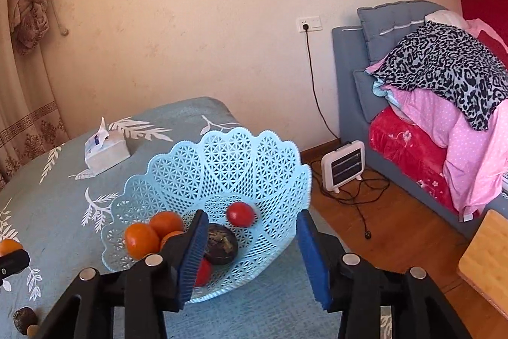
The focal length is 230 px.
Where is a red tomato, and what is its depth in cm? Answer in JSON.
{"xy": [241, 214], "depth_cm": 22.1}
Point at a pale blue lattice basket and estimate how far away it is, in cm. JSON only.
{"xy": [222, 170], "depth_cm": 29.4}
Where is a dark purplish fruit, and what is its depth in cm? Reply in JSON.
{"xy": [222, 245], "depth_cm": 18.8}
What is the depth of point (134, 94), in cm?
109.0
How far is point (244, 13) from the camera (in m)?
1.093
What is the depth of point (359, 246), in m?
0.952
